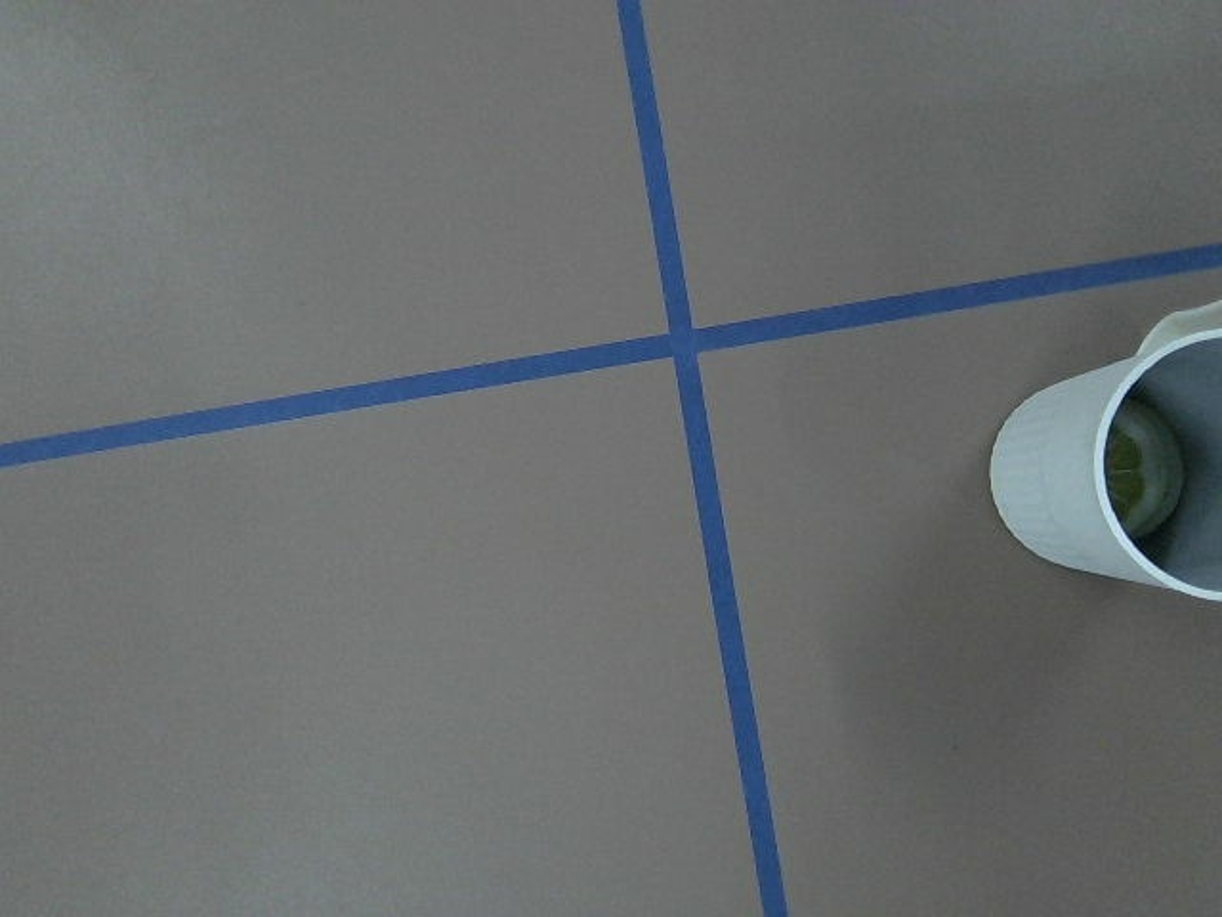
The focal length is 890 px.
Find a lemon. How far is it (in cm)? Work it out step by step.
Position in the image: (1133, 469)
Opposite edges: (1144, 404), (1144, 537)
Span in the image = 537 - 404 = 133 px
Physical span: about 5.3 cm
Depth = focal length * physical span / span in the image = 890 * 5.3 / 133 = 35.5 cm
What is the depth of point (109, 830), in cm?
37.6
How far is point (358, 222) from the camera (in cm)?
37.9
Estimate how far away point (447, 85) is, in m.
0.379
